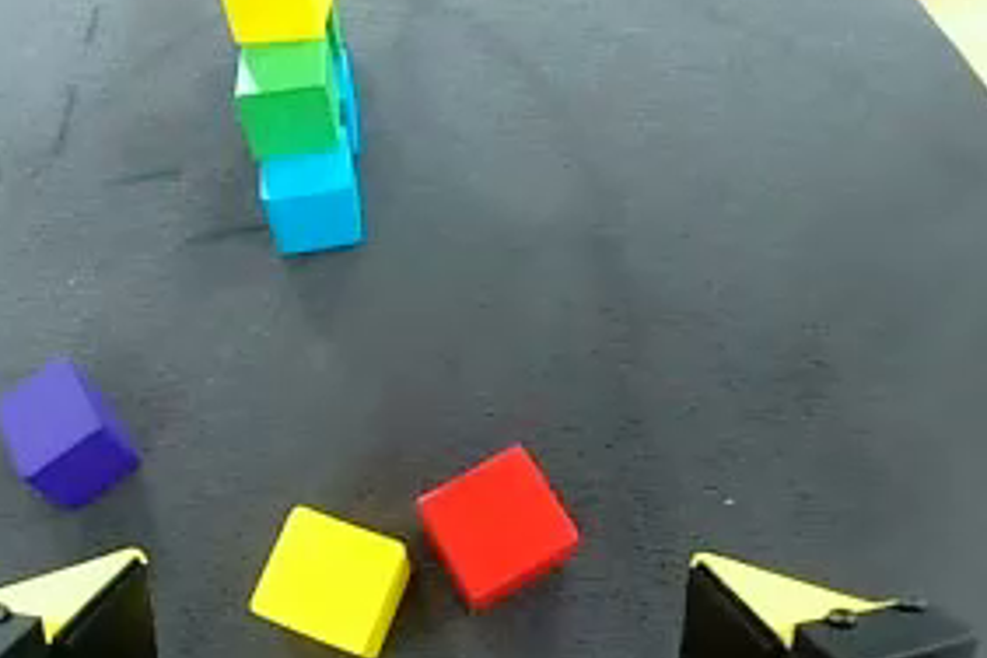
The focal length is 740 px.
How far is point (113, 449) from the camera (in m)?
0.205
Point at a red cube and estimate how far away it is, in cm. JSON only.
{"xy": [491, 523], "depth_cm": 17.8}
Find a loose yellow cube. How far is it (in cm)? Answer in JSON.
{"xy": [330, 582], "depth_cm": 17.2}
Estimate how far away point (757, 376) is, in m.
0.222
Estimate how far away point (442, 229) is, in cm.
26.1
